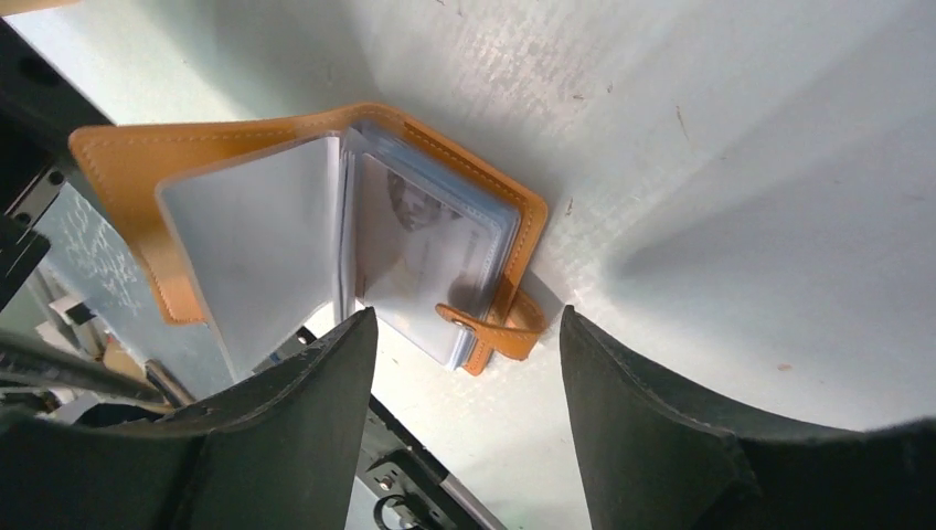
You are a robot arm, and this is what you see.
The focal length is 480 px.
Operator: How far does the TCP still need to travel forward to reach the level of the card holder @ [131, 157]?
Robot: Roughly 1.1 in.
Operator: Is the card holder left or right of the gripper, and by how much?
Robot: Left: 3.8 in.
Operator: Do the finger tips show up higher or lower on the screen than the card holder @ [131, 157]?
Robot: Lower.
